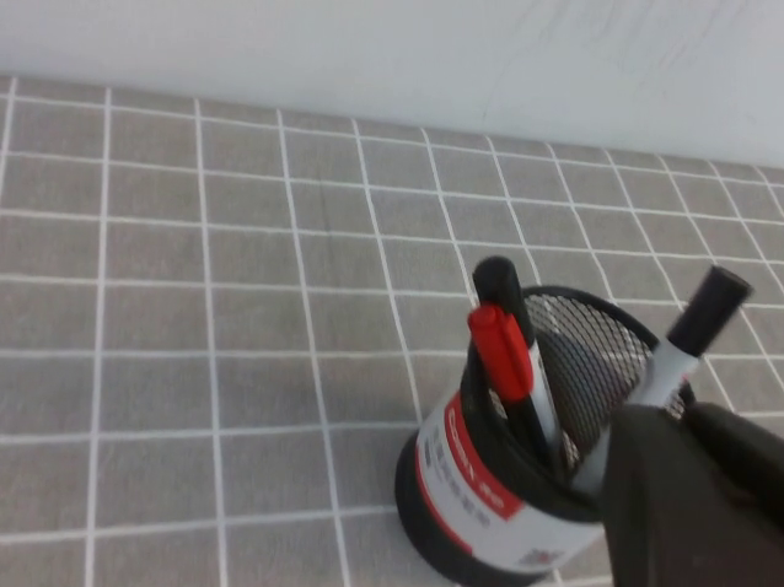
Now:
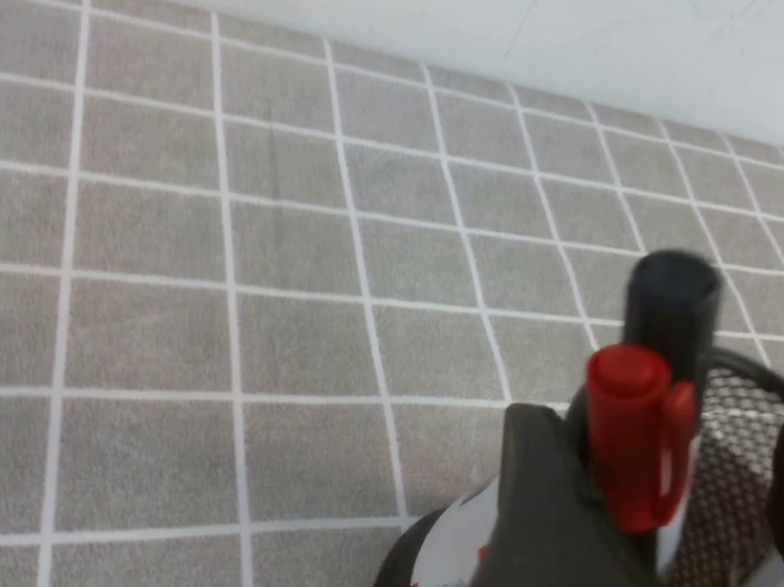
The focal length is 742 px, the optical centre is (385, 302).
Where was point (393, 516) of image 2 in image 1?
[414, 421]
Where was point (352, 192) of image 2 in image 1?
[377, 222]
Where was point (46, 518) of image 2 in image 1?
[214, 422]
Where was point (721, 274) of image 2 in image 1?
[651, 261]
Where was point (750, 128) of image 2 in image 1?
[683, 148]
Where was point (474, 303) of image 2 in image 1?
[464, 290]
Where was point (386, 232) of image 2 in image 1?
[402, 248]
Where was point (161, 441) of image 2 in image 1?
[272, 379]
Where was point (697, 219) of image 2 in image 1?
[635, 221]
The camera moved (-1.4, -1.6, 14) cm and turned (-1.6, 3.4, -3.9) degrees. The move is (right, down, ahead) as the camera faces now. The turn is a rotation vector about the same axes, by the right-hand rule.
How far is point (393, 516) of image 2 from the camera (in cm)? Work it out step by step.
Same point in image 1: (414, 421)
Lens distortion: small
Corrected for the turn = (414, 421) rotated by (1.6, -3.4, 3.9) degrees = (363, 400)
Disparity in y = 400 - 516 = -116 px
Pixels from centre = 400 - 302 = 98 px
Depth = (focal length · move down - pixels from centre · move ahead) / disparity = (742 · (-1.6) - 98 · 14) / (-116) = (-1187.2 - 1372) / (-116) = -2559.2 / (-116) = 22.1 cm
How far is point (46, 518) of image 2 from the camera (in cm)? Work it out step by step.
Same point in image 1: (214, 422)
Lens distortion: small
Corrected for the turn = (214, 422) rotated by (1.6, -3.4, 3.9) degrees = (161, 389)
Disparity in y = 389 - 518 = -129 px
Pixels from centre = 389 - 302 = 87 px
Depth = (focal length · move down - pixels from centre · move ahead) / disparity = (742 · (-1.6) - 87 · 14) / (-129) = (-1187.2 - 1218) / (-129) = -2405.2 / (-129) = 18.6 cm
